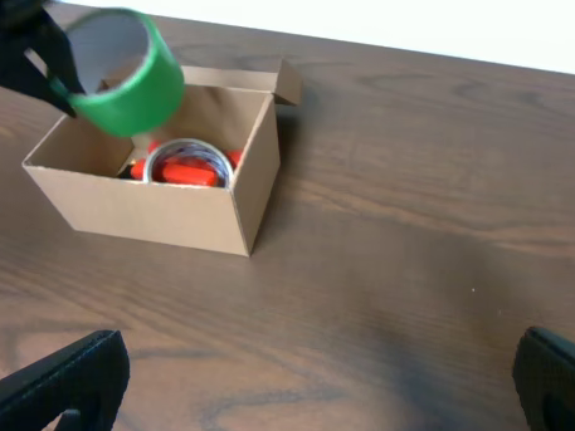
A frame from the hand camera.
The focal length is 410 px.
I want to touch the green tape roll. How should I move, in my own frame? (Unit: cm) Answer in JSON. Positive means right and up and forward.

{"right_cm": -16, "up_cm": 6, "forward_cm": 28}

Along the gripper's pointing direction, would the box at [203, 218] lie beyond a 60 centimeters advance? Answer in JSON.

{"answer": false}

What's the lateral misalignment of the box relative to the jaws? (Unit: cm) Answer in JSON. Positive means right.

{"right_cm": -10}

